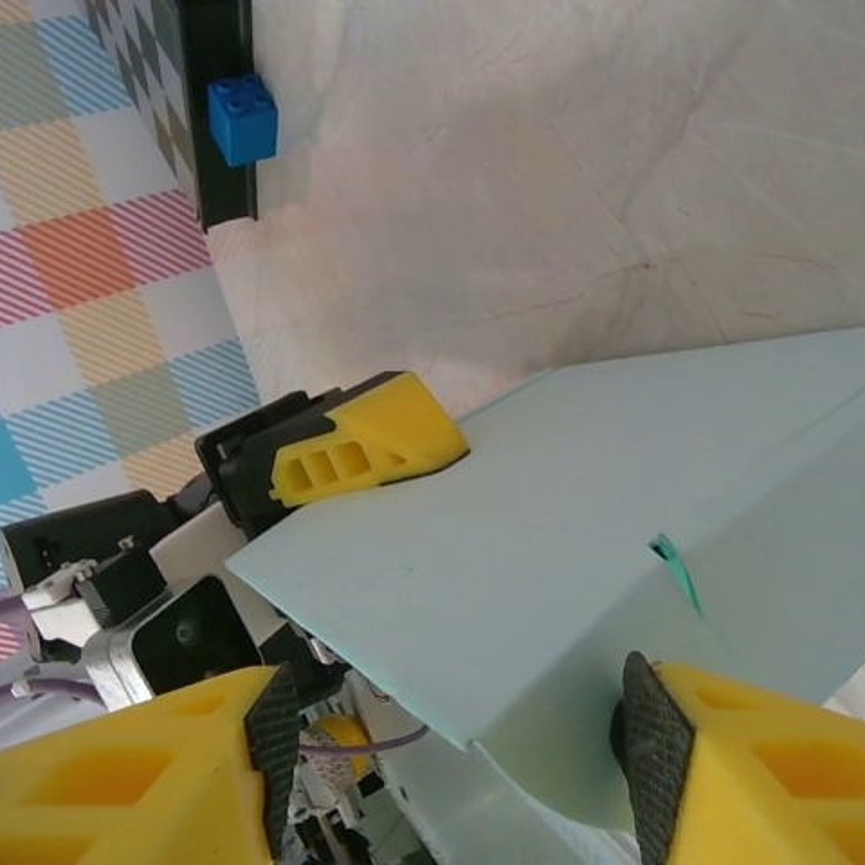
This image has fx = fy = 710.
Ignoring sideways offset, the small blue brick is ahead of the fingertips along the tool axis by 39.6 centimetres.
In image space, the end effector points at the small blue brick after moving up.
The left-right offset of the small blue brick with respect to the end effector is 12.6 centimetres to the left.
